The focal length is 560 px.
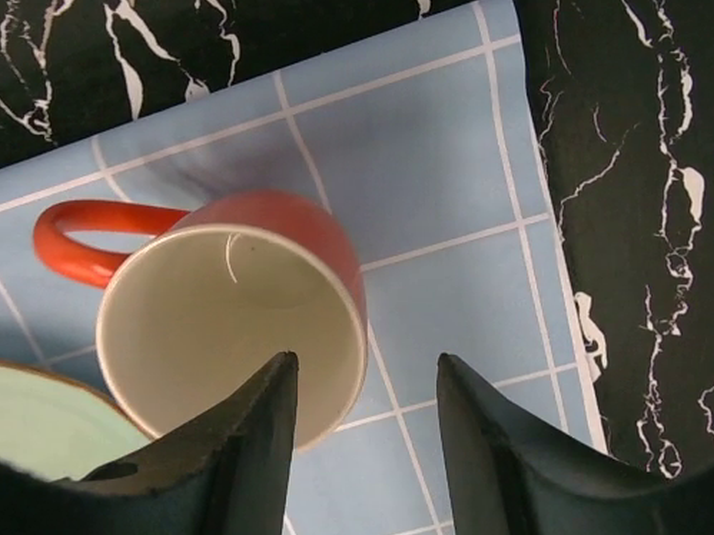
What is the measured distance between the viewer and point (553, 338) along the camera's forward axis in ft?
0.908

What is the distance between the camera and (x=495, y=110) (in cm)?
23.8

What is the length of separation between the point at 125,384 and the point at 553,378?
0.676ft

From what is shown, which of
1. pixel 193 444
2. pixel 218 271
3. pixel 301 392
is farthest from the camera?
pixel 218 271

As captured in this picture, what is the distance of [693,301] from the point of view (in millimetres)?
270

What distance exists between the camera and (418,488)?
0.309 m

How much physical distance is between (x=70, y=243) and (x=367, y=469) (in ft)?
0.655

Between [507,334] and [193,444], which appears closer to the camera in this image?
[193,444]

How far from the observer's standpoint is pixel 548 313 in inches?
10.74

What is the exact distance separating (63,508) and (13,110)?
0.847ft

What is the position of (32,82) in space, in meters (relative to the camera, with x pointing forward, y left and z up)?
(0.246, 0.139, 0.079)

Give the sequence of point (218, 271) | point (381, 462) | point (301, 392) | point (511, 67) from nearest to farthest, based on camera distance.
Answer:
point (301, 392), point (511, 67), point (218, 271), point (381, 462)

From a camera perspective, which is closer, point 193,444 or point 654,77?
point 193,444

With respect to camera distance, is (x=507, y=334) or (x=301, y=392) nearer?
(x=301, y=392)

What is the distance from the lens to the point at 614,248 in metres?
0.263

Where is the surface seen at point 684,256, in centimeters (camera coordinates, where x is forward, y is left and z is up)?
(26.3, -15.7, 0.5)

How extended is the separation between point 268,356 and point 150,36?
0.143 metres

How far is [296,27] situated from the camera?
0.236 metres

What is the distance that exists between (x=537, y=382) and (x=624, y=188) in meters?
0.105

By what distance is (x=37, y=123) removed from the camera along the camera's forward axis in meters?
0.252

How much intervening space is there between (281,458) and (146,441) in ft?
0.614

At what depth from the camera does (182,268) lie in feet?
0.683

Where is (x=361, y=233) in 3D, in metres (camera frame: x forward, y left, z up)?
(0.262, -0.002, 0.015)
